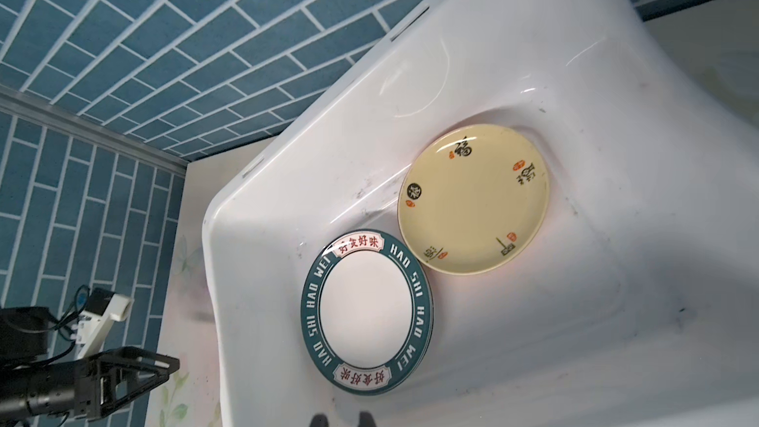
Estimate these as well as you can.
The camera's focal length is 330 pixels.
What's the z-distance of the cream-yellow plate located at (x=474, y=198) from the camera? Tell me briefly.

34.6 centimeters.

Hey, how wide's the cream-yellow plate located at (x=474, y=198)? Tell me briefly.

My estimate is 14.9 centimeters.

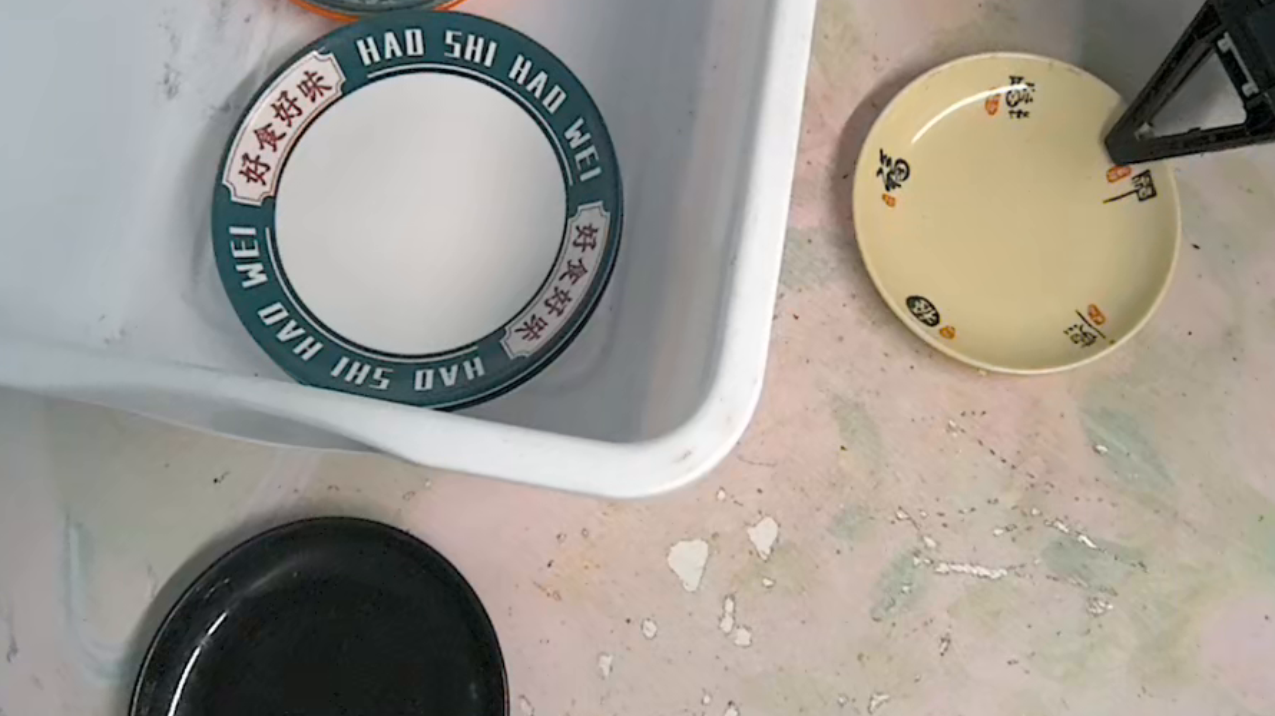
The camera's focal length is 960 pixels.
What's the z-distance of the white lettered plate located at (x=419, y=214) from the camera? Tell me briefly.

44.2 centimeters.

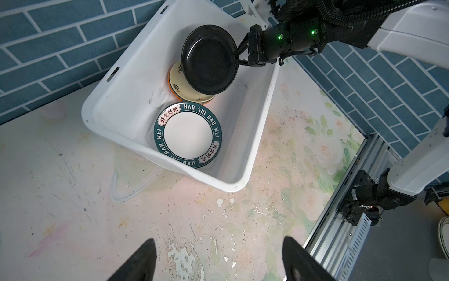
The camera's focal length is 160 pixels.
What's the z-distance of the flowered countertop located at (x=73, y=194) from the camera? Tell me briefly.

34.7 centimeters.

